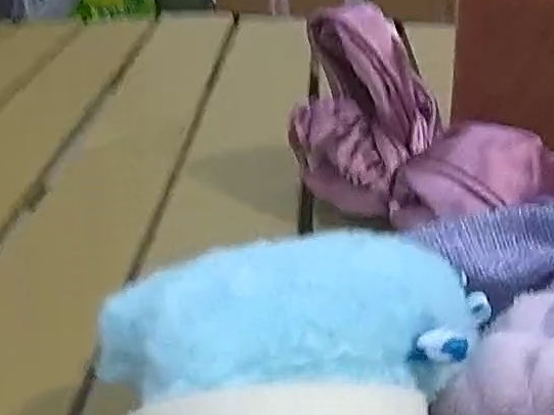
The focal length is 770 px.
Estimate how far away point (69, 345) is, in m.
0.232
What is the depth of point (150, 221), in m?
0.296
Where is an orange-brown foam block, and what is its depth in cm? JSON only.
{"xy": [550, 49], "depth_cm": 24.7}
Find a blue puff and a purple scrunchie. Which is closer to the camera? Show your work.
Blue puff: pixel (329, 303), depth ≈ 14.4 cm
Purple scrunchie: pixel (374, 151), depth ≈ 27.1 cm
Compare the depths: 14.4 < 27.1
Answer: blue puff
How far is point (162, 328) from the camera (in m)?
0.148
